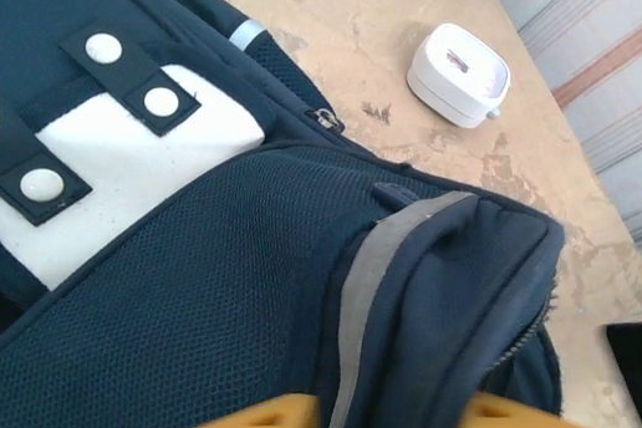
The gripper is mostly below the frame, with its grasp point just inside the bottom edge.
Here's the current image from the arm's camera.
Quick one: gripper-relative move to the small white box @ (x=459, y=72), all three components in millimetres? No need to be exact.
76 right, 8 up and 418 forward
